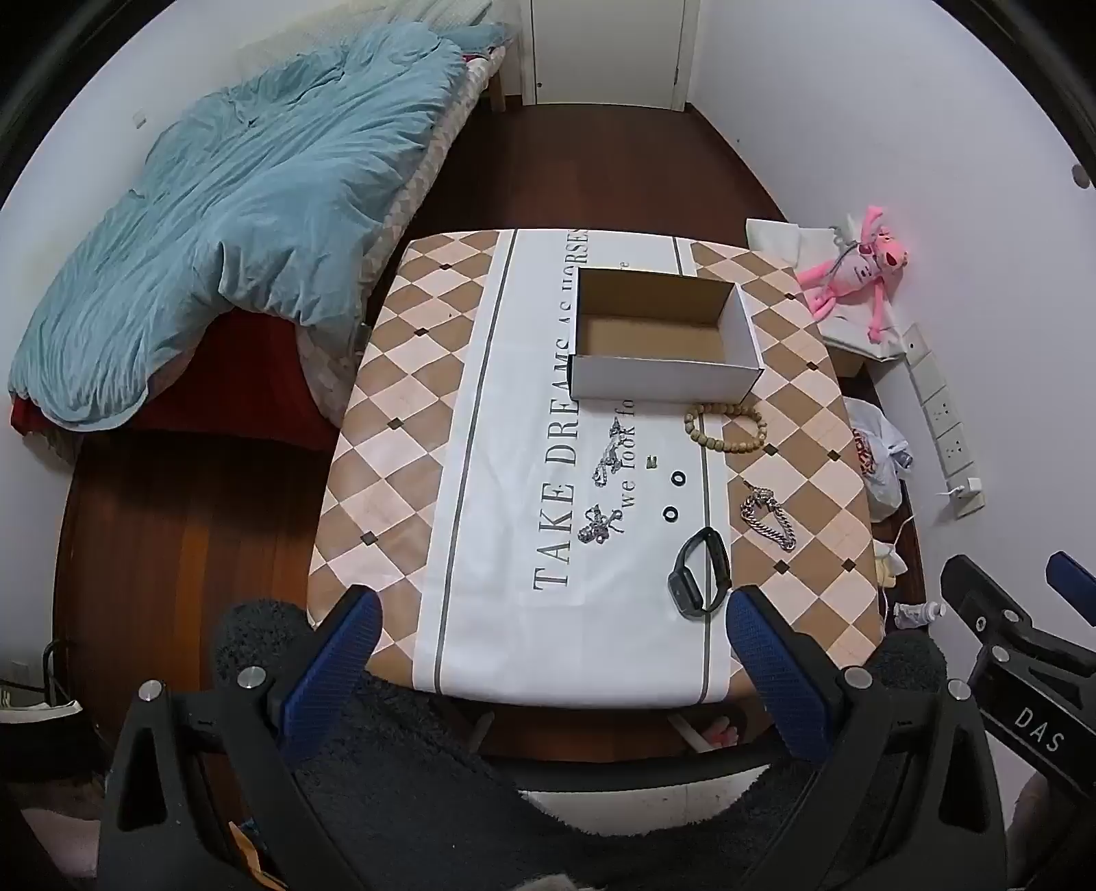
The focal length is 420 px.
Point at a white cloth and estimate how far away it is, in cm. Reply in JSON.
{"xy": [531, 614], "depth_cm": 33.3}
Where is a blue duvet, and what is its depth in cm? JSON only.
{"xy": [257, 205], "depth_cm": 36.1}
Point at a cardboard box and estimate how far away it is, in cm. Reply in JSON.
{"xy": [652, 335], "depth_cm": 44.1}
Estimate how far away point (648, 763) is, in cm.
32.0
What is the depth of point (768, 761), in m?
0.297
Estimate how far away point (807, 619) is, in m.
0.318
